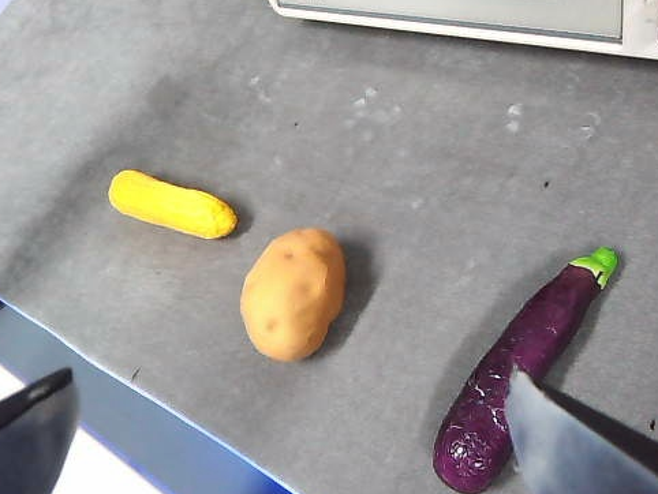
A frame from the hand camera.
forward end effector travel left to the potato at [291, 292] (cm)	23.9
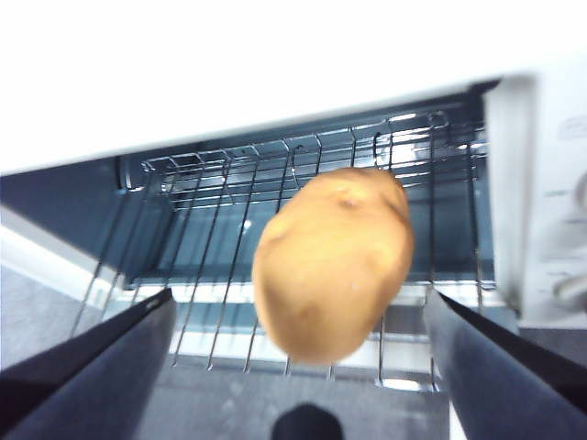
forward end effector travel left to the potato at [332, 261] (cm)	2.0
